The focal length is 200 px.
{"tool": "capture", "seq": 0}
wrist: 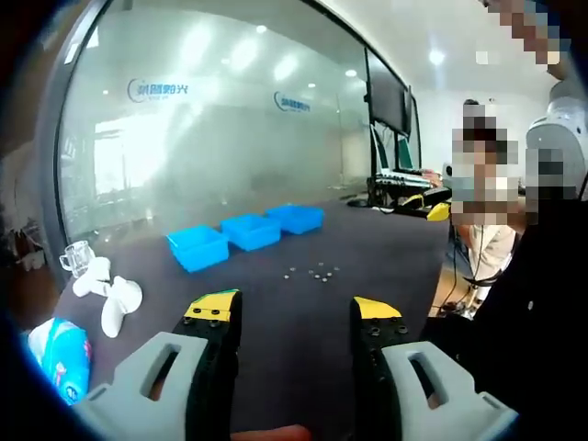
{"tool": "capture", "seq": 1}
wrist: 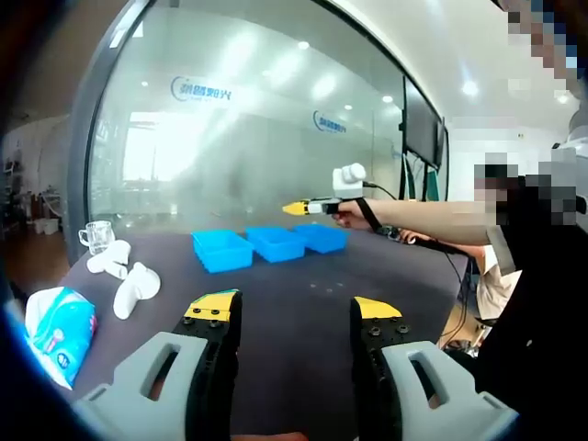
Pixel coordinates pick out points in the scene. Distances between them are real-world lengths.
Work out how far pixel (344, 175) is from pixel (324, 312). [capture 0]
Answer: Around 113.9 cm.
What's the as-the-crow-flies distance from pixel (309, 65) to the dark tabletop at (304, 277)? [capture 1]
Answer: It comes to 96.1 cm.
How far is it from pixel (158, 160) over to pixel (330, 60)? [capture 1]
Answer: 101.3 cm
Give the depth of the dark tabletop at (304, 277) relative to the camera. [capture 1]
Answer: Roughly 42.1 cm.
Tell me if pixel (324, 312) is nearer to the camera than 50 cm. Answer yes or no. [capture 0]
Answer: Yes
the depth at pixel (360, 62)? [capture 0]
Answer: That's 131.9 cm.
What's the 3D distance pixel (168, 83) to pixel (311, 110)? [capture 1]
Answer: Roughly 65.5 cm.
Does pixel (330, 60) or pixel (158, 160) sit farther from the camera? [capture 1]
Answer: pixel (330, 60)
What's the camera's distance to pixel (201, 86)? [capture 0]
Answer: That's 55.2 cm.
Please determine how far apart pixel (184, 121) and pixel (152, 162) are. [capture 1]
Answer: My estimate is 17.6 cm.
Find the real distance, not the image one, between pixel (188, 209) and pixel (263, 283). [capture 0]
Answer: ~46.3 cm
